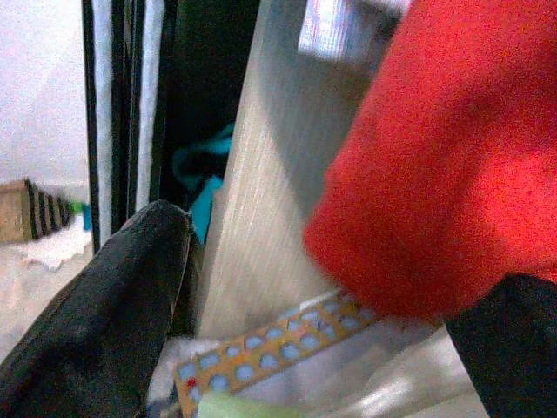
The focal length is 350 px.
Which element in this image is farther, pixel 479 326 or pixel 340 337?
pixel 340 337

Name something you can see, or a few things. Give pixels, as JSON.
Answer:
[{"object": "orange garment", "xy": [434, 174]}]

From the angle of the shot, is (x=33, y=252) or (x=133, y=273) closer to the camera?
(x=133, y=273)

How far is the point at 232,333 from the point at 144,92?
444 mm

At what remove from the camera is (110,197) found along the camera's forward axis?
31.3cm

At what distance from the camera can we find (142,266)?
6.6 centimetres

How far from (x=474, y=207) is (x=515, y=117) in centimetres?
1.8

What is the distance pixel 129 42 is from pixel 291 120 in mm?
190

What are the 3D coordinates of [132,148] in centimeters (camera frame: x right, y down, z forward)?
(-11.3, -4.4, 27.3)

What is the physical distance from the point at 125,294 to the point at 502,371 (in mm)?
76

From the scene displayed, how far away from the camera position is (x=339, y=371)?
1.573ft

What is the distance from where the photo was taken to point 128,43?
9.56 inches

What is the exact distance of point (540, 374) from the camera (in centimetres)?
6.4

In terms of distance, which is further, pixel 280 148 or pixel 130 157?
pixel 280 148

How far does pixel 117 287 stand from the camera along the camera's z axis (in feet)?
0.199

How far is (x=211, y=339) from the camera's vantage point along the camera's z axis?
56.8 centimetres

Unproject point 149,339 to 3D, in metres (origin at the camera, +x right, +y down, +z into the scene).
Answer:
(-0.027, 0.028, 0.073)

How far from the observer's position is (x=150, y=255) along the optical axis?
70mm
